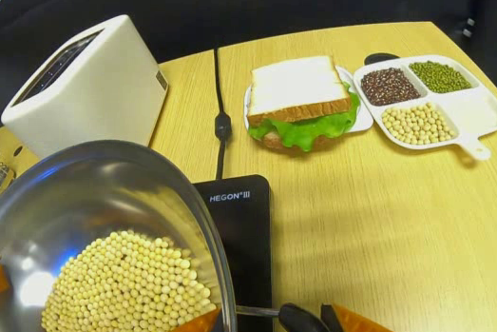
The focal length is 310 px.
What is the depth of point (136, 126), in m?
0.35
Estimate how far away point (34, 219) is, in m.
0.21
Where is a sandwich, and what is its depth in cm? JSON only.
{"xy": [303, 103], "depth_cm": 27.7}
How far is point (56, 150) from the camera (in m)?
0.28
